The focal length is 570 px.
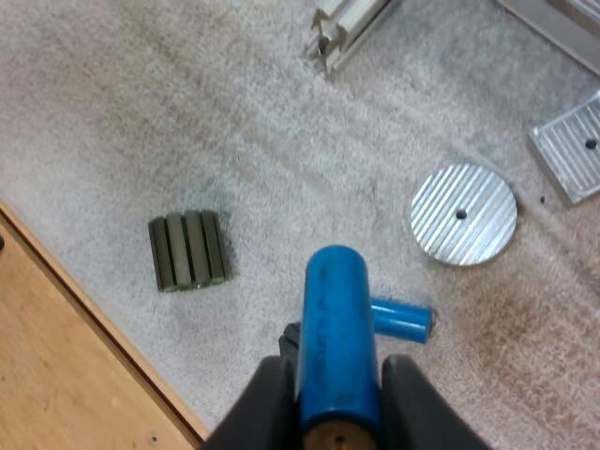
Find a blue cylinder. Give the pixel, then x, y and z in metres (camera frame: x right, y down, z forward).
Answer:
(337, 328), at (0.006, 0.020, 0.119)

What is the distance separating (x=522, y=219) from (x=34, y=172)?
318 millimetres

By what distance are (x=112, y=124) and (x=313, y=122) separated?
0.463ft

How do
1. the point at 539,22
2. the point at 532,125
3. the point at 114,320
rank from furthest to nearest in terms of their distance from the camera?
1. the point at 114,320
2. the point at 532,125
3. the point at 539,22

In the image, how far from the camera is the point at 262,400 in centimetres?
8.8

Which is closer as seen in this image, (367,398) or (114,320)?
(367,398)

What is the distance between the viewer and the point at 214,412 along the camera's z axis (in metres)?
0.34

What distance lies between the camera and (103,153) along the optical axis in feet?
1.25

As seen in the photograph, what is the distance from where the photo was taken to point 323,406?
0.318 ft

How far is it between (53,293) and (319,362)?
0.32 meters

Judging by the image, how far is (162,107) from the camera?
0.37 meters

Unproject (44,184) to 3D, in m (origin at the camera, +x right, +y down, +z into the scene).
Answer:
(-0.179, -0.034, 0.393)

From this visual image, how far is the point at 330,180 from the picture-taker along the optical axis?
1.068 ft

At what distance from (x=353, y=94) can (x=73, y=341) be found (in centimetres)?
23.6

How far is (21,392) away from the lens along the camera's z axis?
38.1 centimetres

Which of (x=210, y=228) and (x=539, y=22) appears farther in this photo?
(x=210, y=228)

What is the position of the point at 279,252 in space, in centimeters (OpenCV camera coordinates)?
(-1.6, 1.1, 33.1)

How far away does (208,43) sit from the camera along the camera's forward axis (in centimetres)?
36.2
